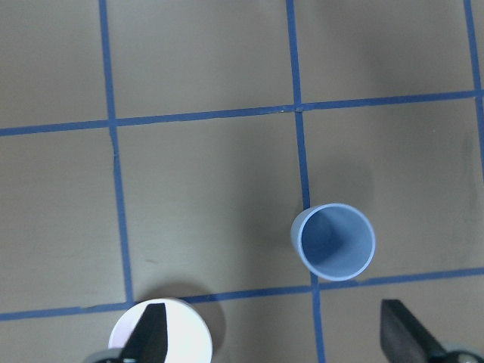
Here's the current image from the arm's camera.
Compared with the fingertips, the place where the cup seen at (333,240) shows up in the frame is higher.
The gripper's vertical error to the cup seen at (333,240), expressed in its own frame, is 0.050 m down.
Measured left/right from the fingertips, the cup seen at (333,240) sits 0.105 m right.
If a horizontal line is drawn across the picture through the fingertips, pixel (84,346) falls below it.
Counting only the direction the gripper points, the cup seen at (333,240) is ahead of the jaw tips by 0.296 m.
